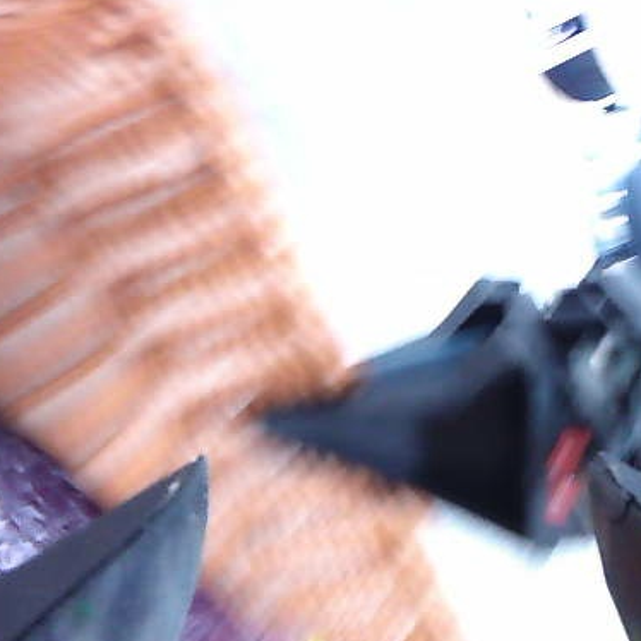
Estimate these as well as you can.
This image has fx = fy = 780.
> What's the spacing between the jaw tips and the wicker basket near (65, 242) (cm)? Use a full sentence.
The wicker basket sits 13 centimetres from the gripper's fingertips.
